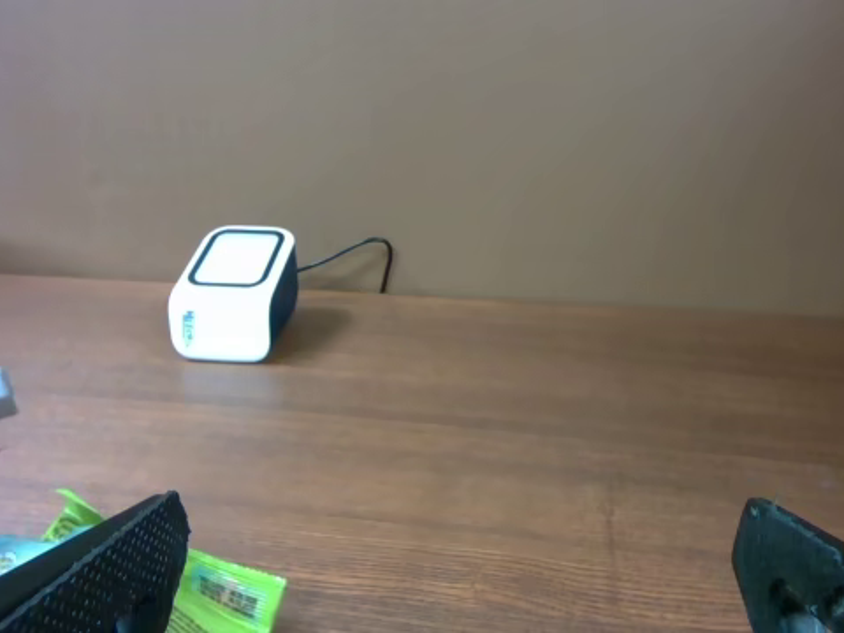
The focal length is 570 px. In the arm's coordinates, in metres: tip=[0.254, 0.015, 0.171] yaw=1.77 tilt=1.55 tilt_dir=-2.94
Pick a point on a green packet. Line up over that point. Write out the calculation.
Green packet: at (210, 607)
Spot straight below the gripper: below the picture
Offset right in the picture ≈ -0.112 m
Offset up in the picture ≈ 0.106 m
Picture right, in the arm's axes = (cos(yaw), sin(yaw)) = (cos(1.77), sin(1.77)) = (-0.198, 0.980)
Picture up, in the arm's axes = (-sin(yaw), cos(yaw)) = (-0.980, -0.198)
Move = offset right · picture right + offset up · picture up = -0.112 · (-0.198, 0.980) + 0.106 · (-0.980, -0.198) = (-0.082, -0.131) m
Target = tip + move = (0.254, 0.015) + (-0.082, -0.131) = (0.172, -0.116) m
Distance to move = √((-0.082)² + (-0.131)²) = 0.155 m
Lined up already (within 0.02 m)? 0.155 ≥ 0.02, so no
